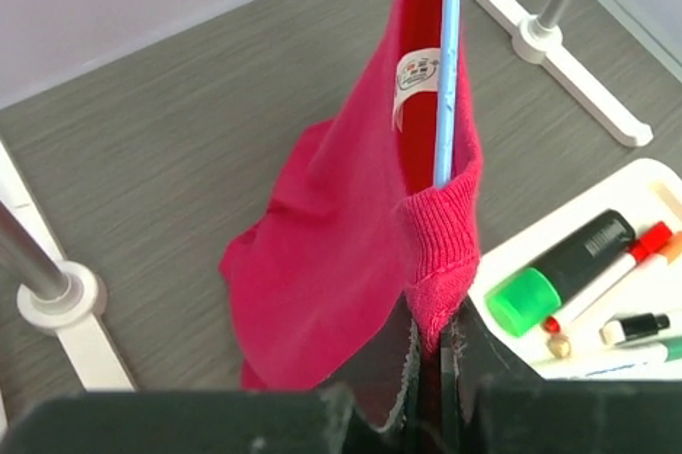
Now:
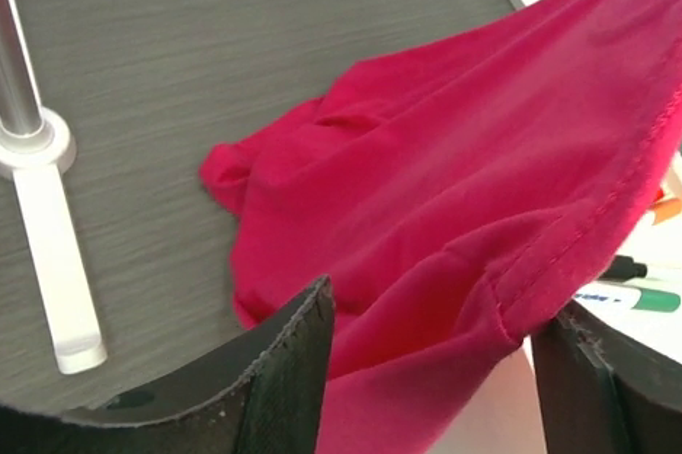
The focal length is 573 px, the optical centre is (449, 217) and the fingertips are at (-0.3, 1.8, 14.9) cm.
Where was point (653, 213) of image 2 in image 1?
[662, 256]
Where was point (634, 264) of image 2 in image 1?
[655, 317]
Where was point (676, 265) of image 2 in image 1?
out of view
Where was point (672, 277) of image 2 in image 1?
out of view
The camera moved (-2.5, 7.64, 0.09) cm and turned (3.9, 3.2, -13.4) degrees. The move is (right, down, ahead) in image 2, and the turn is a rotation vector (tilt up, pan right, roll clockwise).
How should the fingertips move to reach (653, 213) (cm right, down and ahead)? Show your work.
In image 1: (662, 256)
Lens distortion: small
Corrected for the turn = (662, 256) rotated by (-3.9, -3.2, 13.4) degrees = (609, 338)
Shift in y = 338 - 213 = 125 px
Pixels from centre = 338 - 217 = 121 px
Depth = (focal length × move down - pixels from centre × move ahead) / shift = (573 × 7.64 - 121 × 0.09) / 125 = (4377.72 - 10.89) / 125 = 4366.83 / 125 = 34.9 cm
Right of the camera = (x - centre x) × depth / focal length = (653 - 449) × 34.9 / 573 = 12.4 cm
Down from the camera = (y - centre y) × depth / focal length = (213 - 217) × 34.9 / 573 = -0.2 cm
From the fingertips = (right, down, depth) - fingertips = (12.4, -0.2, 34.9) - (-0.3, 1.8, 14.9) = (12.7, -2.0, 20.0) cm
Between the fingers? no
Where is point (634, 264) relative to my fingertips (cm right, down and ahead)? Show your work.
In image 1: (655, 317)
Lens distortion: small
Corrected for the turn = (655, 317) rotated by (-3.9, -3.2, 13.4) degrees = (590, 397)
Shift in y = 397 - 264 = 133 px
Pixels from centre = 397 - 217 = 180 px
Depth = (focal length × move down - pixels from centre × move ahead) / shift = (573 × 7.64 - 180 × 0.09) / 133 = (4377.72 - 16.2) / 133 = 4361.52 / 133 = 32.8 cm
Right of the camera = (x - centre x) × depth / focal length = (634 - 449) × 32.8 / 573 = 10.6 cm
Down from the camera = (y - centre y) × depth / focal length = (264 - 217) × 32.8 / 573 = 2.7 cm
From the fingertips = (right, down, depth) - fingertips = (10.6, 2.7, 32.8) - (-0.3, 1.8, 14.9) = (10.9, 0.9, 17.9) cm
Between the fingers? no
